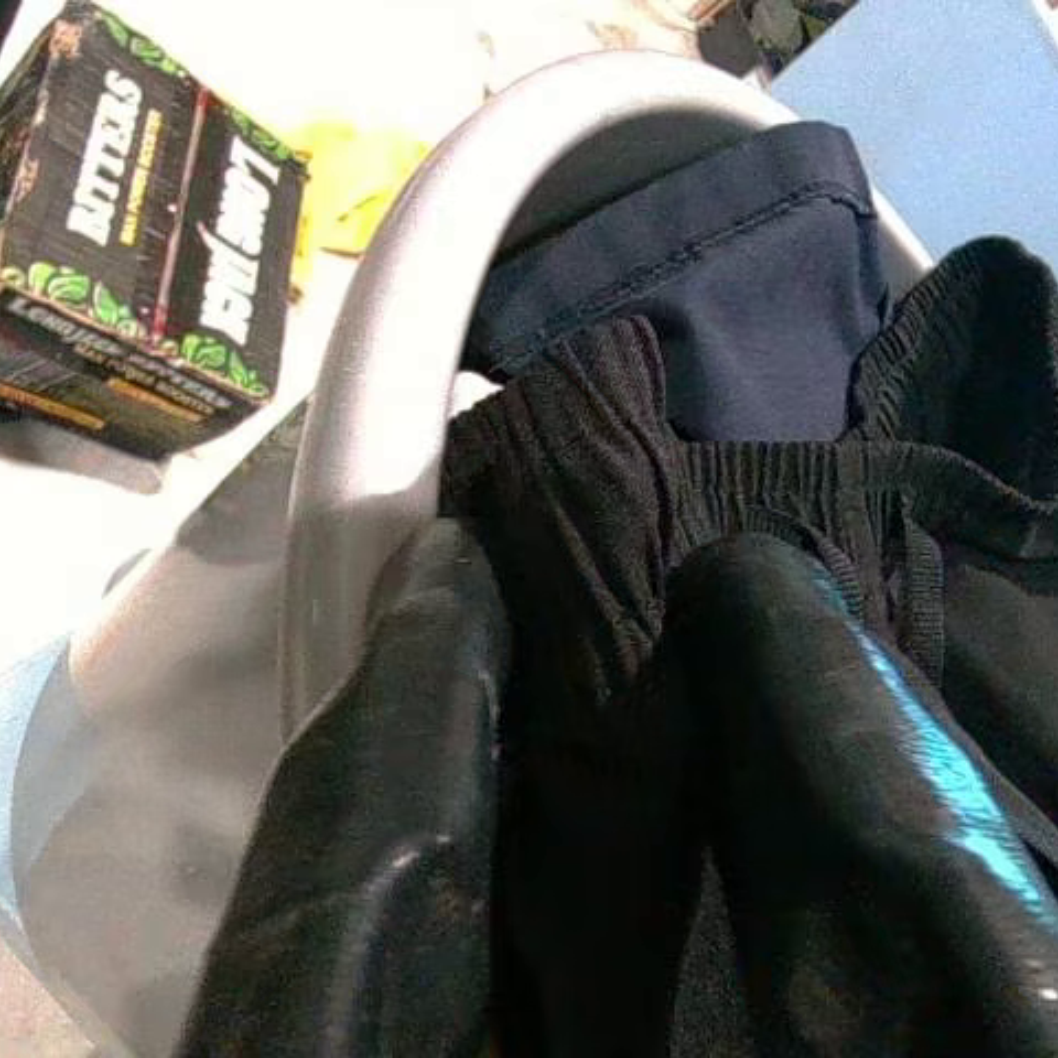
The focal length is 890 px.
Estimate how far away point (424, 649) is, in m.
0.071
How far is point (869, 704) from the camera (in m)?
0.063
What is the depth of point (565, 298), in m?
0.199
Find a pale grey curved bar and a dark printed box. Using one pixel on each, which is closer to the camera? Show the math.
Pale grey curved bar: at (585, 131), depth ~ 15.5 cm
Dark printed box: at (100, 287), depth ~ 57.0 cm
Comparison: 15.5 < 57.0
Answer: pale grey curved bar
